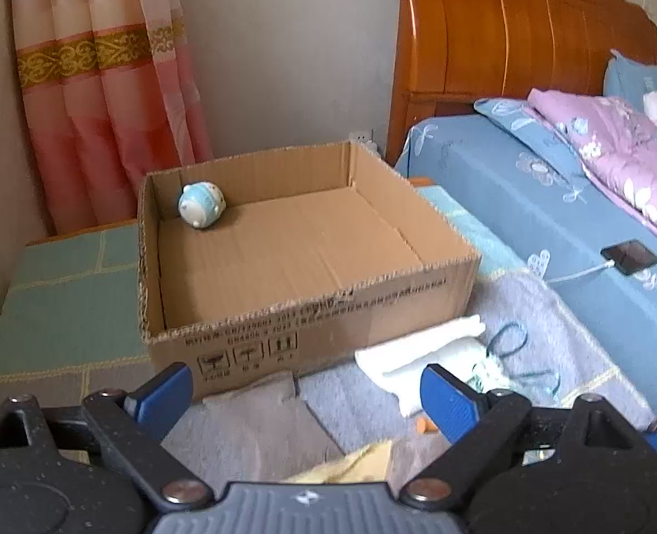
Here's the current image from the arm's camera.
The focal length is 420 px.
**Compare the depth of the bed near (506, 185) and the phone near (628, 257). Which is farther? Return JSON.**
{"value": "bed"}

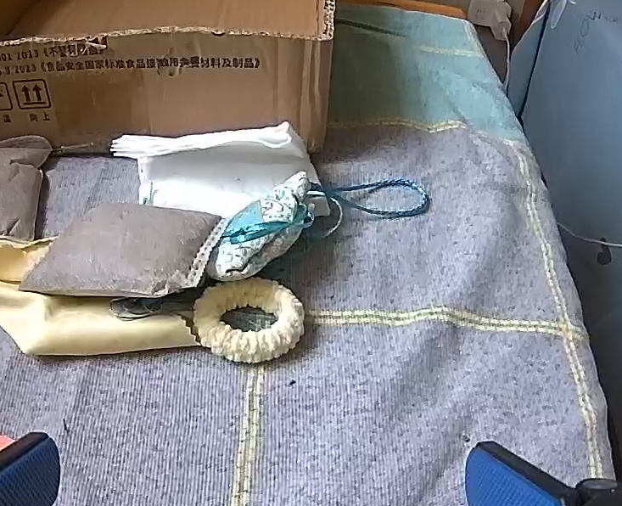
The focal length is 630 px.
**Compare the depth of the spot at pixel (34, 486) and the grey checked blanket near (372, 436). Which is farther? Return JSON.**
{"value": "grey checked blanket near (372, 436)"}

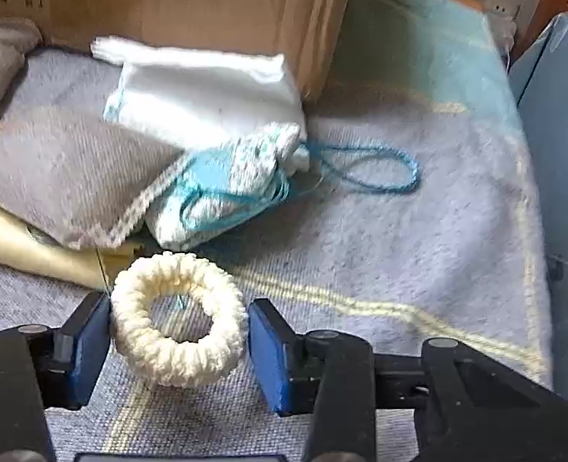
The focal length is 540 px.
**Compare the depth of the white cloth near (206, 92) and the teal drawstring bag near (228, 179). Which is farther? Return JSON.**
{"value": "white cloth"}

